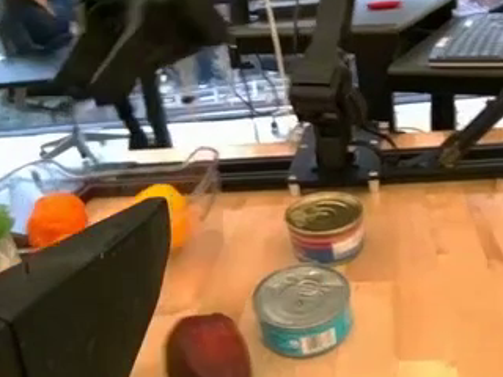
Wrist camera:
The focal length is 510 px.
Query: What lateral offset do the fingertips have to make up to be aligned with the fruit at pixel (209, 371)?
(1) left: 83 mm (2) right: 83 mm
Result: 1
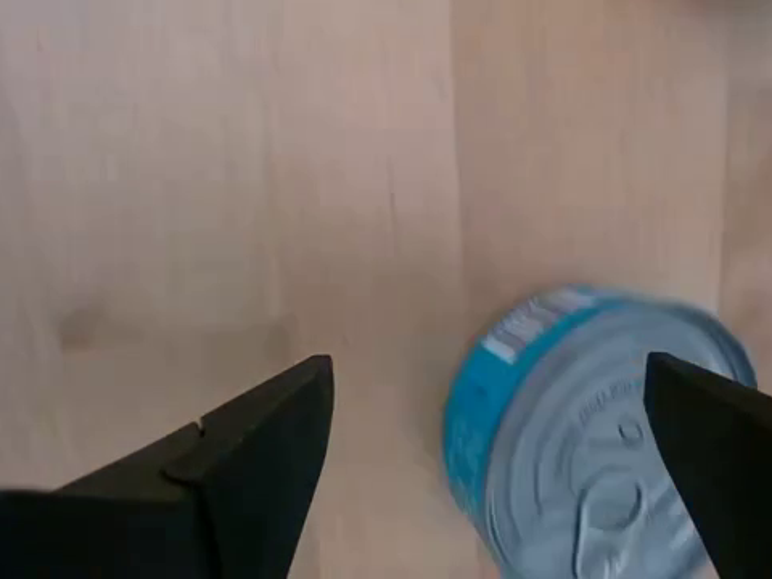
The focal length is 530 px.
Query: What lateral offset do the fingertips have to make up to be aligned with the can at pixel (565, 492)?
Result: right: 19 mm
